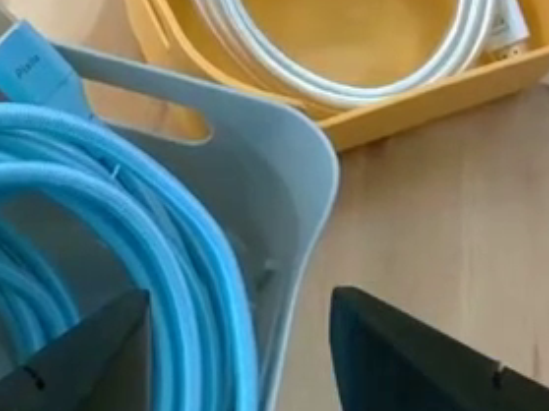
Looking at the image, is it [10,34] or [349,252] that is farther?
[349,252]

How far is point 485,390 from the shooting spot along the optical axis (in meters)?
0.07

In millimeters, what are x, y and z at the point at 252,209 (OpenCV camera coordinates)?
(-8, 1, 220)

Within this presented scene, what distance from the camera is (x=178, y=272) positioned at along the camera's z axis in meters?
0.18

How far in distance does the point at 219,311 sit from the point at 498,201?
162mm

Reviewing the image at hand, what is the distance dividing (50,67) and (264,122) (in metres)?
0.07

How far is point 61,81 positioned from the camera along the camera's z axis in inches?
7.30

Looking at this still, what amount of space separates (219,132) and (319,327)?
0.09 metres

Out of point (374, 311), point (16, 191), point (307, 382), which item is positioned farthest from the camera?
point (307, 382)

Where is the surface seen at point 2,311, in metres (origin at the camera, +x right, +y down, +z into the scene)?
(-0.089, 0.035, 0.200)

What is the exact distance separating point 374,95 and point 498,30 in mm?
87

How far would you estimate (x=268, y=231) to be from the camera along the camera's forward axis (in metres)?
0.22

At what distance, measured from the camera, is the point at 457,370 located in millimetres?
77

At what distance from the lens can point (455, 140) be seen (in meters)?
0.31

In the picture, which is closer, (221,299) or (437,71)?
(221,299)

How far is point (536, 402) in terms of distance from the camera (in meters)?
0.07

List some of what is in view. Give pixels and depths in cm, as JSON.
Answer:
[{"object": "grey bin", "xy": [302, 185], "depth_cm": 19.9}]

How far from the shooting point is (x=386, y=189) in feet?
0.95
